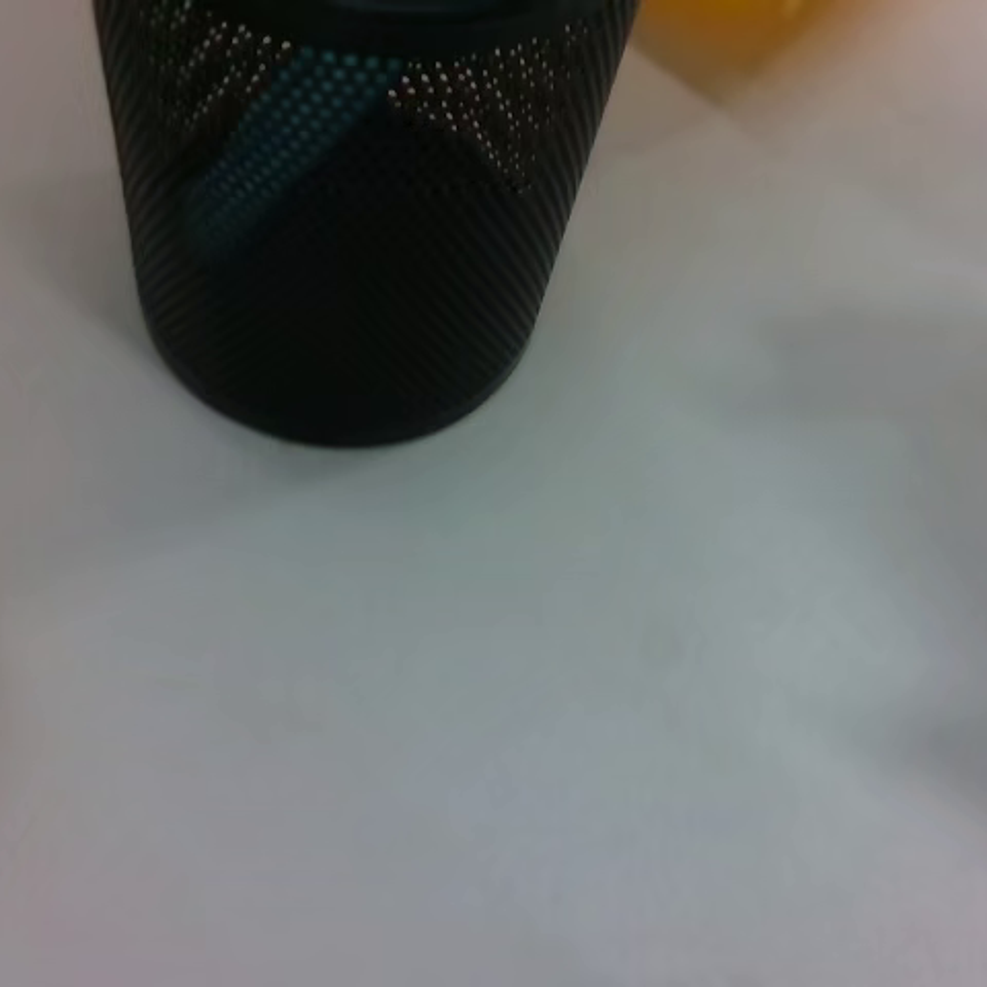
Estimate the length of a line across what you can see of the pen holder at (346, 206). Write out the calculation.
Physical span ~ 7.4 cm
Edges: (128, 224), (566, 224)
Span in pixels = 566 - 128 = 438 px
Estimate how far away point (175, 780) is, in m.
0.203
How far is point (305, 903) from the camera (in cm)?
19.7
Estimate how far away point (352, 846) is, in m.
0.202
